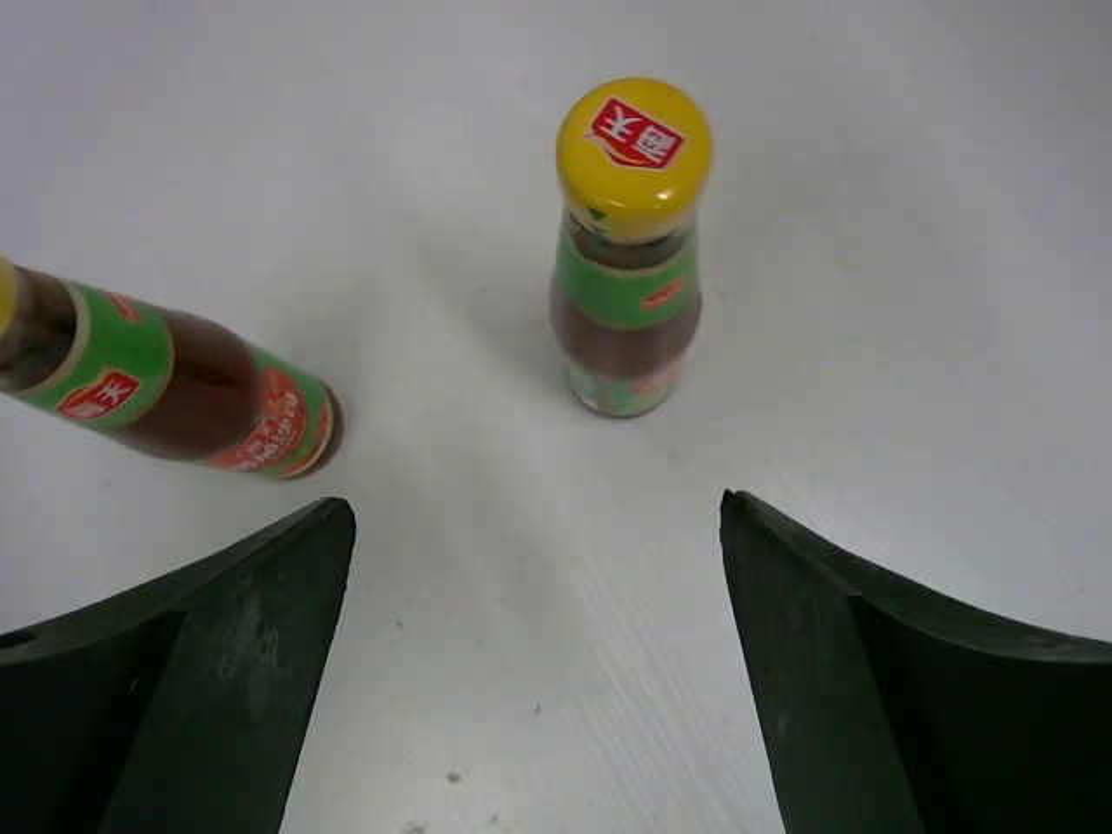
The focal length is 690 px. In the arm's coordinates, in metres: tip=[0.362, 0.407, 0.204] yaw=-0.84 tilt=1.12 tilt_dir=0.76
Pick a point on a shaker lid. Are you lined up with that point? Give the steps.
Shaker lid: pixel (635, 148)
Where the gripper would land if lowered straight down: (569, 556)
Offset right in the picture ≈ 0.023 m
Offset up in the picture ≈ 0.071 m
Picture right, in the arm's axes = (cos(yaw), sin(yaw)) = (cos(-0.84), sin(-0.84)) = (0.667, -0.745)
Picture up, in the arm's axes = (-sin(yaw), cos(yaw)) = (0.745, 0.667)
Move = offset right · picture right + offset up · picture up = 0.023 · (0.667, -0.745) + 0.071 · (0.745, 0.667) = (0.068, 0.030) m
New position = tip + move = (0.362, 0.407) + (0.068, 0.030) = (0.430, 0.437) m
Length of the move = √(0.068² + 0.030²) = 0.074 m
Lined up (within 0.02 m)? 0.074 ≥ 0.02, so no
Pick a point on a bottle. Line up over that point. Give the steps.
Bottle: pixel (167, 383)
Where the gripper would land if lowered straight down: (569, 556)
Offset right in the picture ≈ -0.116 m
Offset up in the picture ≈ 0.046 m
Picture right, in the arm's axes = (cos(yaw), sin(yaw)) = (cos(-0.84), sin(-0.84)) = (0.667, -0.745)
Picture up, in the arm's axes = (-sin(yaw), cos(yaw)) = (0.745, 0.667)
Move = offset right · picture right + offset up · picture up = -0.116 · (0.667, -0.745) + 0.046 · (0.745, 0.667) = (-0.043, 0.117) m
New position = tip + move = (0.362, 0.407) + (-0.043, 0.117) = (0.319, 0.524) m
Length of the move = √((-0.043)² + 0.117²) = 0.125 m
Lined up before moving (within 0.02 m)? 0.125 ≥ 0.02, so no
